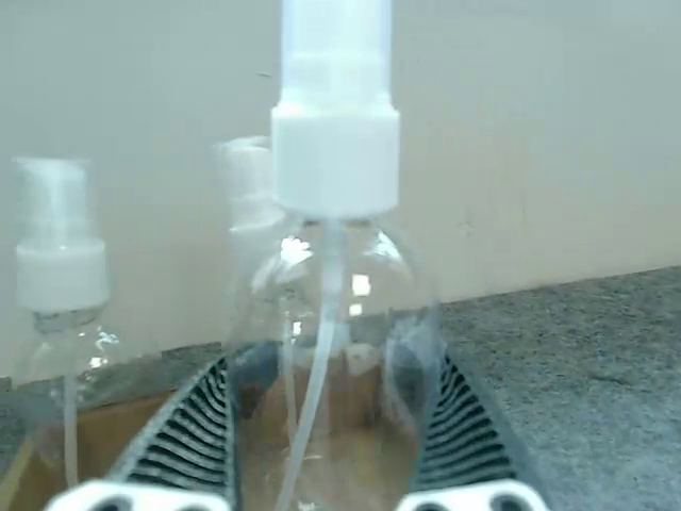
Input: Estimate the distance from the camera to the spot at (181, 83). (in centimeters)
Output: 24.8 cm
Input: From this vantage point, how far off is the spot at (566, 70), in centimeters?
Output: 28.6 cm
Input: Where along the depth axis is the spot at (482, 190), counting from the camera, in centimeters?
Output: 30.5 cm
Input: Which is nearer to us in this shot, the spot at (612, 342) or the spot at (92, 26)?
Output: the spot at (92, 26)
Input: What distance separates the spot at (620, 215) from the camera, in centimeters?
Output: 33.4 cm
Input: So how far away from us is the spot at (587, 326) in this picture, in centimeters?
Output: 29.4 cm
